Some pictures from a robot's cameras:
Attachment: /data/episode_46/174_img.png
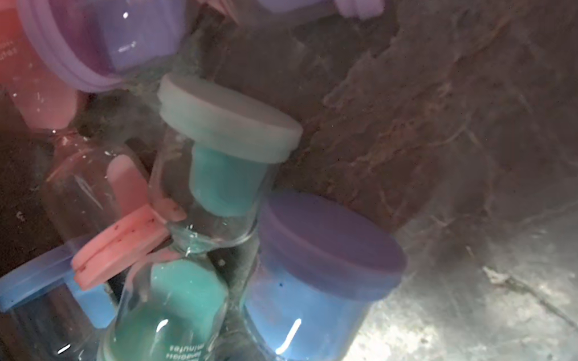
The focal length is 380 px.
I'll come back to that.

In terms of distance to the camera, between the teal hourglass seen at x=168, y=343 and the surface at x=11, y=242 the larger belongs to the surface at x=11, y=242.
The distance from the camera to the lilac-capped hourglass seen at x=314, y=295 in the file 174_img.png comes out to 0.098 meters.
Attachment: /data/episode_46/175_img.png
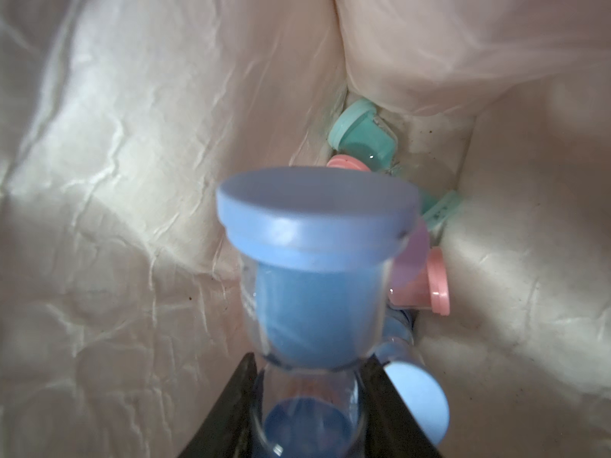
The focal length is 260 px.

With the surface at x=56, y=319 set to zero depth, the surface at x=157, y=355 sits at 0.035 meters.
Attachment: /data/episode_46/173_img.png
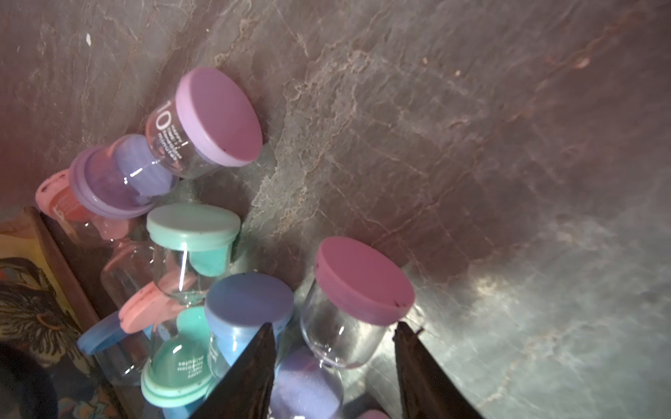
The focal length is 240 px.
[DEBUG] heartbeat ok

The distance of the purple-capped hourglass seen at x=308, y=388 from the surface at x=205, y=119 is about 0.120 meters.
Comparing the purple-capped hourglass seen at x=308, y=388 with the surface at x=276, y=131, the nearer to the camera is the purple-capped hourglass seen at x=308, y=388.
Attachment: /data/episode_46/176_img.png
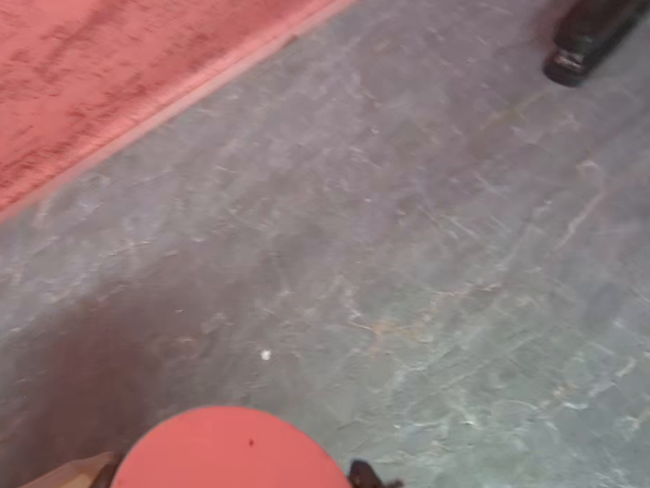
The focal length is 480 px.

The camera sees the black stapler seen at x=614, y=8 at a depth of 0.381 meters.
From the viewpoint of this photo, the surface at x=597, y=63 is 0.404 meters away.
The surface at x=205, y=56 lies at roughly 0.519 meters from the camera.
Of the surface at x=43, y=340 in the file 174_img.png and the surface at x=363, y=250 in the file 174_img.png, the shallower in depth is the surface at x=363, y=250 in the file 174_img.png.
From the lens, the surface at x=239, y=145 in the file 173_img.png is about 0.113 meters away.
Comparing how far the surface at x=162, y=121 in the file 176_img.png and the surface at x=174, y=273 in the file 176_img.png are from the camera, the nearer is the surface at x=174, y=273 in the file 176_img.png.
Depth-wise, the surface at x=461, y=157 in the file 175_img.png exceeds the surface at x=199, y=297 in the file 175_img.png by 0.050 meters.
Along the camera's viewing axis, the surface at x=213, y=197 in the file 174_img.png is 0.114 meters out.
